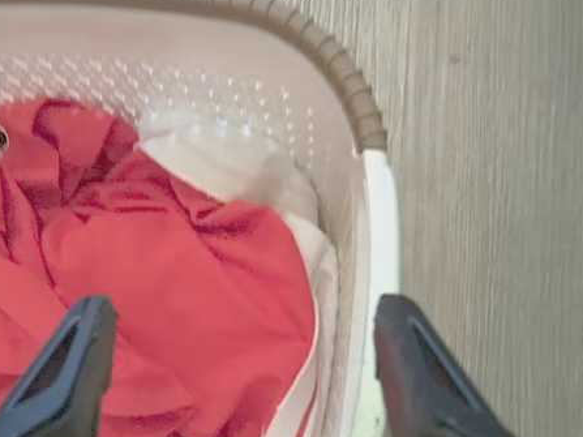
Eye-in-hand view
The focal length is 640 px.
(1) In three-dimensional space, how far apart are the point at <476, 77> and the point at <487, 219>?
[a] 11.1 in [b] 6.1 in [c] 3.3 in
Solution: [c] 3.3 in
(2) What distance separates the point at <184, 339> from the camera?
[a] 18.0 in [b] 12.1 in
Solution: [b] 12.1 in
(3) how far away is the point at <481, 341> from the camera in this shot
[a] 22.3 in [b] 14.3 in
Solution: [b] 14.3 in
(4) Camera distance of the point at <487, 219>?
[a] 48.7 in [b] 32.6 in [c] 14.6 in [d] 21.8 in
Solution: [c] 14.6 in
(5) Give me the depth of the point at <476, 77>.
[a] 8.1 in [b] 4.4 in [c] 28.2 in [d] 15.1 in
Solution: [d] 15.1 in
